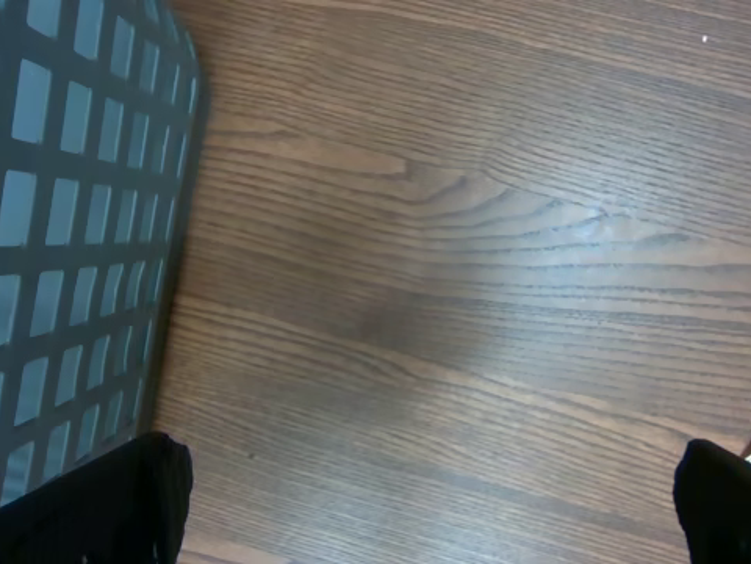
**Please report the distance between the fingertips and the tall grey plastic basket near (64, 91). Answer in centimeters. Return JSON.**
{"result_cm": 19.6}

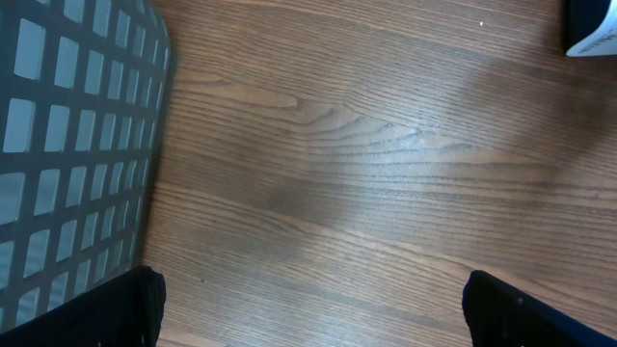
**Please report the distance between the fingertips and the tall grey plastic basket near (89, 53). Answer in centimeters. Return JSON.**
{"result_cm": 19.8}

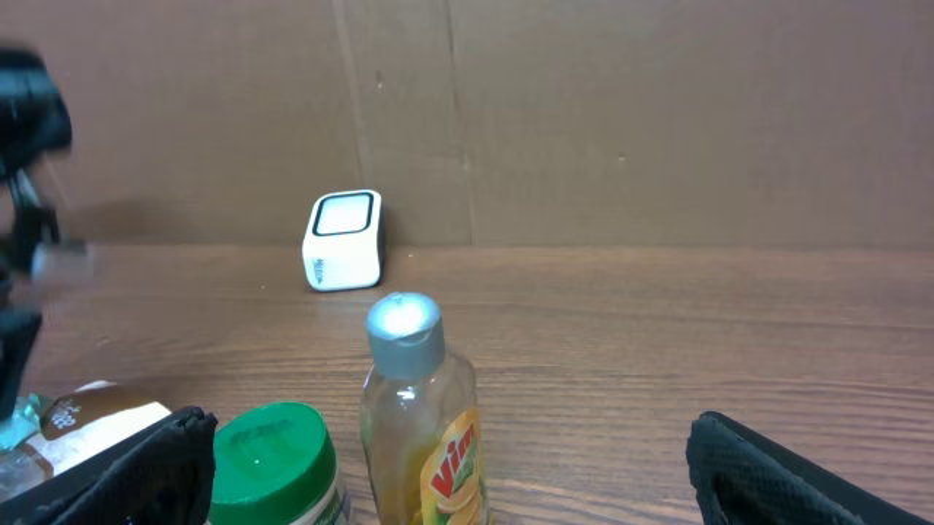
**Please report the distance between the fingertips and the bottle near (419, 416). Answer in centimeters. Return JSON.**
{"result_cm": 10.2}

